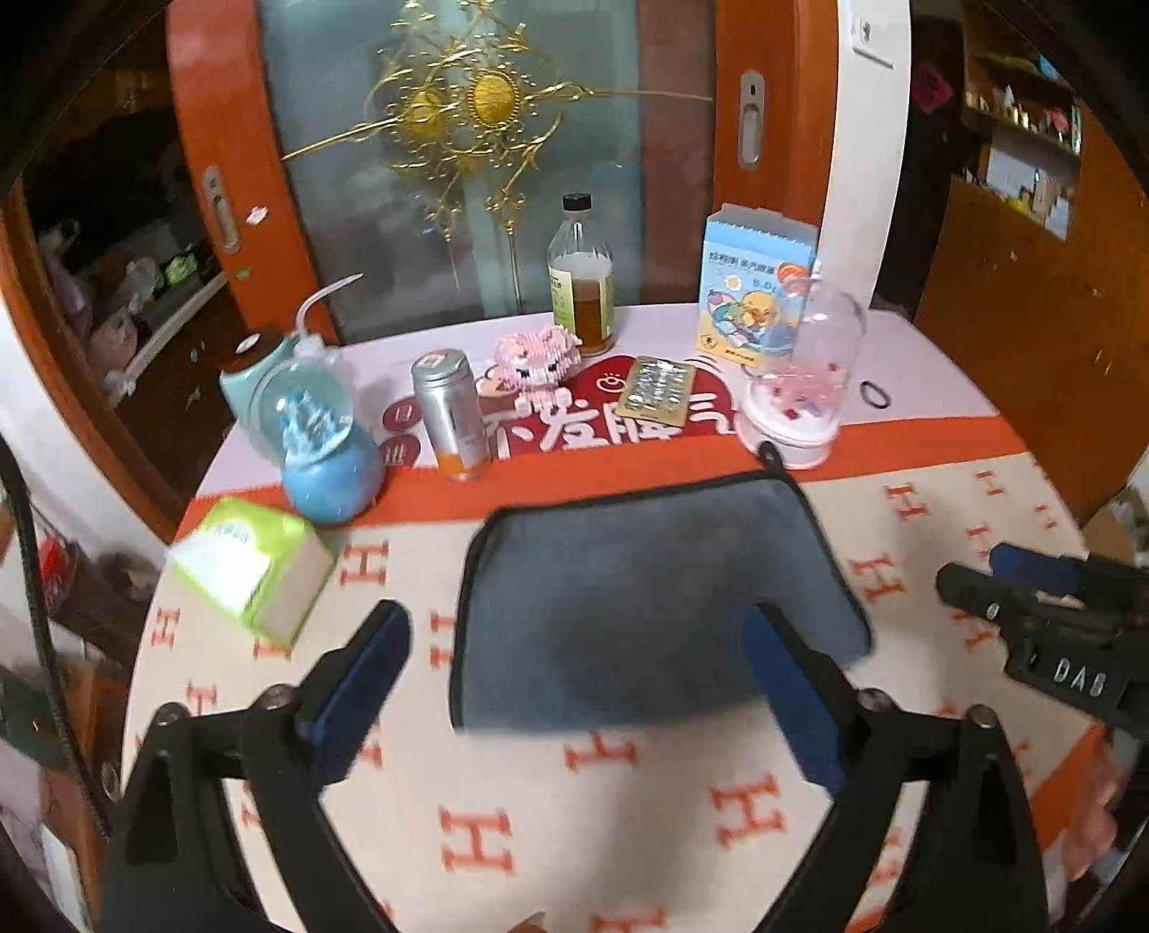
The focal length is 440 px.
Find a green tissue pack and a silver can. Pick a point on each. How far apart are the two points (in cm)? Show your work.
Green tissue pack: at (261, 562), depth: about 27.8 cm
Silver can: at (440, 374), depth: about 33.7 cm
Offset in the image plane: about 20.1 cm
Depth offset = 33.7 - 27.8 = 5.9 cm
Distance = sqrt(offset in the image plane^2 + depth offset^2) = sqrt(20.1^2 + 5.9^2) = 20.9 cm
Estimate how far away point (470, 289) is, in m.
0.643
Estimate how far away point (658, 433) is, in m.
0.436
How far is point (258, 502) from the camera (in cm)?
40.6
